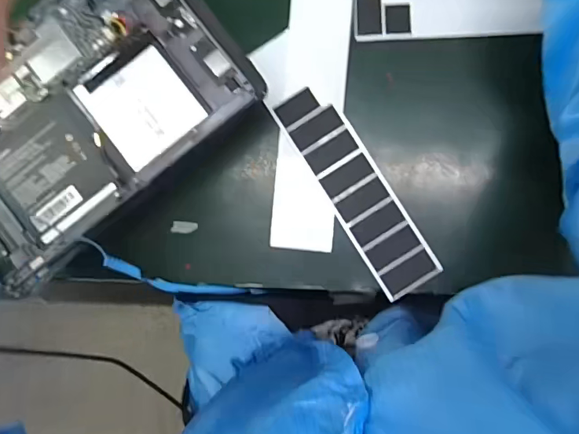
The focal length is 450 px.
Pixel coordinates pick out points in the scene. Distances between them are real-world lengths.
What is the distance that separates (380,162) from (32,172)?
11.84 inches

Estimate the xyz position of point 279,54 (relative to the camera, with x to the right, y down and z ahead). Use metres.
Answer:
(-0.009, -0.156, 0.432)

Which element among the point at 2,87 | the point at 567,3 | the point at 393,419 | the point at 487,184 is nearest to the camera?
the point at 393,419

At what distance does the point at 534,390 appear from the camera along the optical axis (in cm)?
23.1

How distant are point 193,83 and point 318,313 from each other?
1.249ft

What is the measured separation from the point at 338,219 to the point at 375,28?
7.32 inches

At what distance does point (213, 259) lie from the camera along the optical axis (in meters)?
0.437

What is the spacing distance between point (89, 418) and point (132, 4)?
473 mm

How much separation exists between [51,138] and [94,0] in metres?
0.117

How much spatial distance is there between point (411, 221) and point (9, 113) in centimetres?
35.8

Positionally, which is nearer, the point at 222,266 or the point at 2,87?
the point at 2,87

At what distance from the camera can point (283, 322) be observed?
590 mm

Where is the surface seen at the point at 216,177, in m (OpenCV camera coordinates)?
(-0.071, -0.038, 0.439)

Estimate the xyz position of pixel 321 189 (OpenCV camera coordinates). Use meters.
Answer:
(0.030, -0.026, 0.430)

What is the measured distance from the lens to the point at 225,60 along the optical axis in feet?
1.166

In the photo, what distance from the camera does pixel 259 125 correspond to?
1.415ft

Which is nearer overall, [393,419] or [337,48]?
[393,419]

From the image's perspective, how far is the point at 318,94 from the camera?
431 mm

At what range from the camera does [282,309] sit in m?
0.625

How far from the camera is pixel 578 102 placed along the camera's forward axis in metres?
0.347

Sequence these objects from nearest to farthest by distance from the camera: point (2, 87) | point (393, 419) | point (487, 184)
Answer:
point (393, 419) → point (2, 87) → point (487, 184)

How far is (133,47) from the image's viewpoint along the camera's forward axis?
14.20 inches

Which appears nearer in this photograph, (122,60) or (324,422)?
(324,422)
